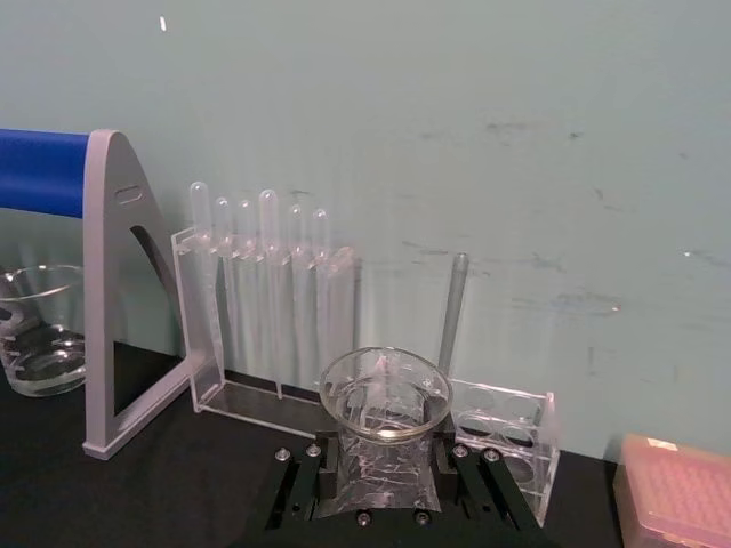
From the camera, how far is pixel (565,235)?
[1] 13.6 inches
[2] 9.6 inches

[1] 13.6 inches

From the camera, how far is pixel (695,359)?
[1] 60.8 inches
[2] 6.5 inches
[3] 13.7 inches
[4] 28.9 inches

[3] 13.7 inches

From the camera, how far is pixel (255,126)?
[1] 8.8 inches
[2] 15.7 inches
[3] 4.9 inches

[2] 15.7 inches

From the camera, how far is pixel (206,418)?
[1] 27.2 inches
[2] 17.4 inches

[2] 17.4 inches

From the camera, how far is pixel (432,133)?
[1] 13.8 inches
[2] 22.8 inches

[1] 13.8 inches

